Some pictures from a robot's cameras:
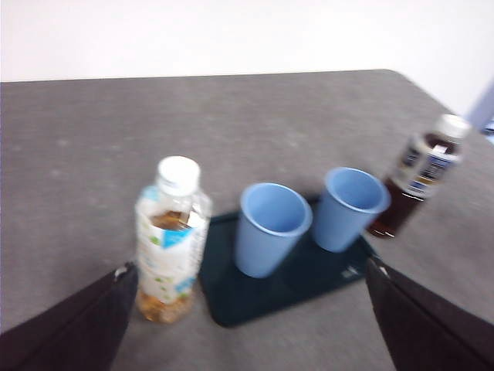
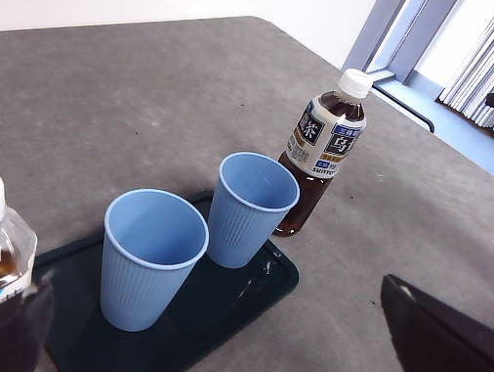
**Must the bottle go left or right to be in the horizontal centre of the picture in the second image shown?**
left

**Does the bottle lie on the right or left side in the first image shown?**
right

